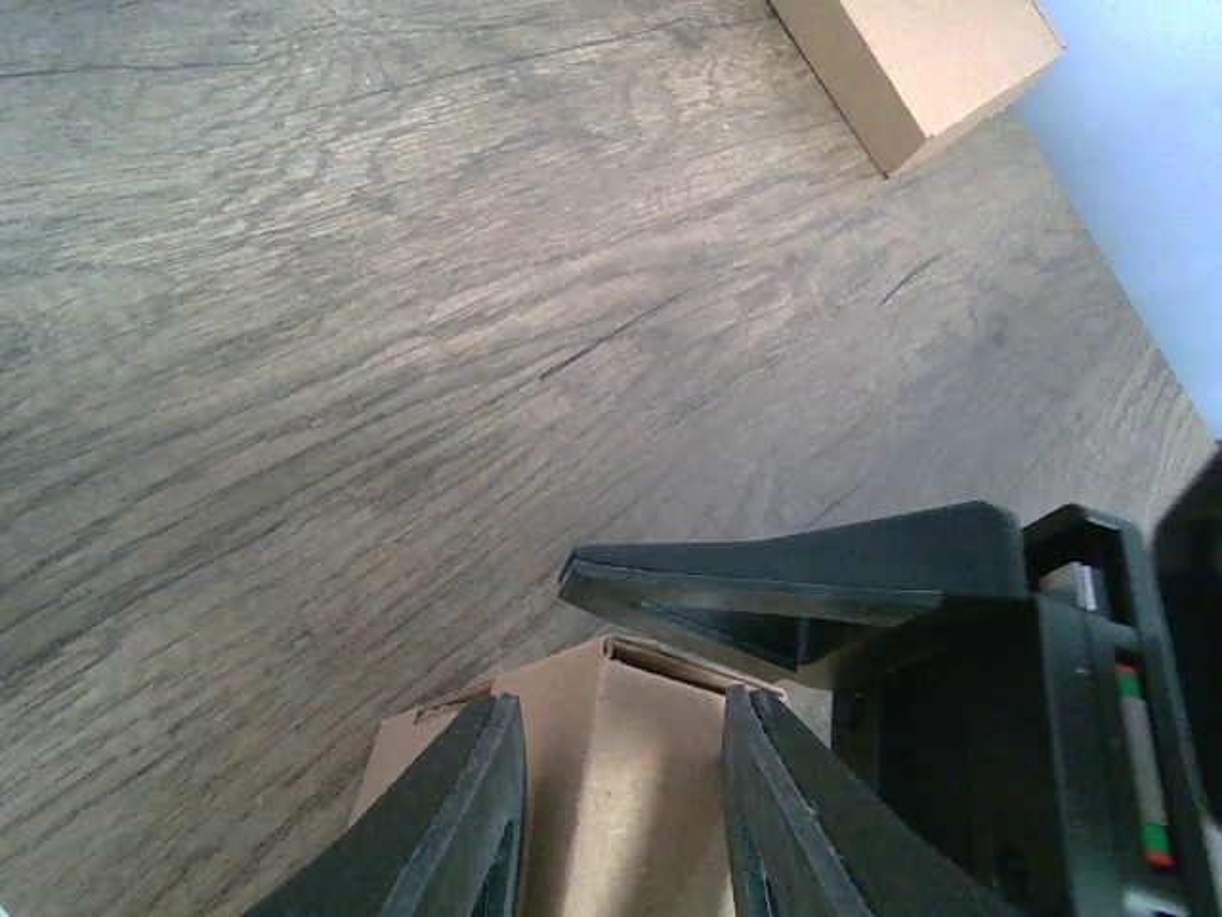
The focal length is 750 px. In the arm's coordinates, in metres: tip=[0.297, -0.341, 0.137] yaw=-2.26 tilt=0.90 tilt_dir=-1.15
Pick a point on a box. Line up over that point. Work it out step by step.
Box: pixel (621, 715)
Spot straight below the gripper: (623, 737)
Error right in the image ≈ -0.001 m
Error up in the image ≈ 0.003 m
Image right, in the arm's axes = (cos(yaw), sin(yaw)) = (cos(-2.26), sin(-2.26)) = (-0.636, -0.772)
Image up, in the arm's axes = (-sin(yaw), cos(yaw)) = (0.772, -0.636)
Move = error right × image right + error up × image up = -0.001 × (-0.636, -0.772) + 0.003 × (0.772, -0.636) = (0.003, -0.001) m
Target = tip + move = (0.297, -0.341) + (0.003, -0.001) = (0.300, -0.342) m
Length of the move = √(0.003² + (-0.001)²) = 0.003 m
Lined up to begin with (within 0.02 m)? 0.003 < 0.02, so yes
